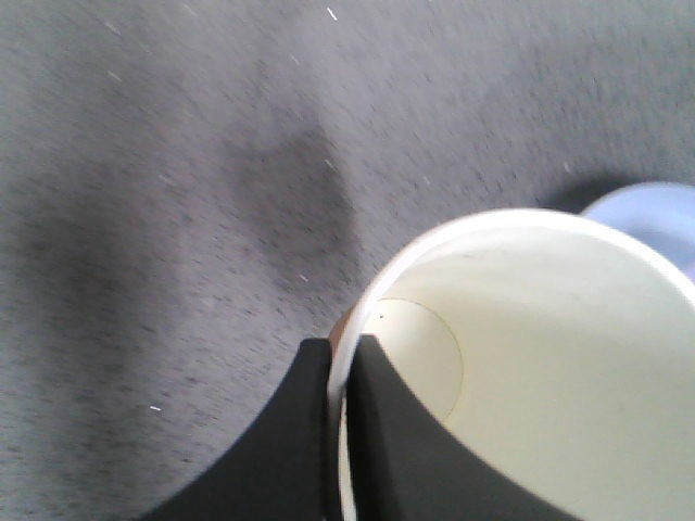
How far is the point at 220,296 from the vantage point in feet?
1.043

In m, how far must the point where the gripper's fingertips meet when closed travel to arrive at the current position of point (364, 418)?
0.036

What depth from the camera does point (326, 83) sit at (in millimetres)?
375

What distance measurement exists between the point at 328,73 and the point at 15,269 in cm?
23.2

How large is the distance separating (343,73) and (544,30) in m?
0.175

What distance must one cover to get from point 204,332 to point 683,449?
9.67 inches

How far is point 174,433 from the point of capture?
29.2cm

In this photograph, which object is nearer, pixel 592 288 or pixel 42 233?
pixel 592 288

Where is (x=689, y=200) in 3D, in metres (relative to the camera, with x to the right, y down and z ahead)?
(0.246, -0.025, 0.374)

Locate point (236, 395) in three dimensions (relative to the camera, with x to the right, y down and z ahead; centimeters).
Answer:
(-5.7, 9.1, 30.4)

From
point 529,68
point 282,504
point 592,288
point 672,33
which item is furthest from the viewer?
point 672,33

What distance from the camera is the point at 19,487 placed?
0.269 metres

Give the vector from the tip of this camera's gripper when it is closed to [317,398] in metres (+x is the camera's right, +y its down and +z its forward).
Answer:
(-0.003, -0.003, -0.032)

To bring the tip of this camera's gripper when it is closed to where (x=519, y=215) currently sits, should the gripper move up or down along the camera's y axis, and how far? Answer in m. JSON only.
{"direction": "up", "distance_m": 0.034}

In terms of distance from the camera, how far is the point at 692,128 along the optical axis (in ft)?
1.414

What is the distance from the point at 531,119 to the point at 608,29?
12.2 cm

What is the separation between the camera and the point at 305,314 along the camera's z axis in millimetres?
326

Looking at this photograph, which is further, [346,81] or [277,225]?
[346,81]

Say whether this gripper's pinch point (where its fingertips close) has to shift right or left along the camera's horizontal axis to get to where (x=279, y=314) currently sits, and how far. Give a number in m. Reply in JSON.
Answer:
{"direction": "left", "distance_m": 0.034}

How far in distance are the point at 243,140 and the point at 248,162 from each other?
1.6 cm

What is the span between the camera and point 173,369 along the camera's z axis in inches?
11.84

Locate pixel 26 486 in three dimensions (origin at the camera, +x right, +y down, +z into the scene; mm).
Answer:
(-156, 127, 270)

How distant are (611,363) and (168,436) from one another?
0.772 feet

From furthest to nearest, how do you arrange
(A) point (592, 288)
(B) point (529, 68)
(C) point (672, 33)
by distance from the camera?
(C) point (672, 33) > (B) point (529, 68) > (A) point (592, 288)

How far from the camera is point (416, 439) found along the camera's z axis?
0.250 feet

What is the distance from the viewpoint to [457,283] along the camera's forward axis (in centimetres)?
16.4
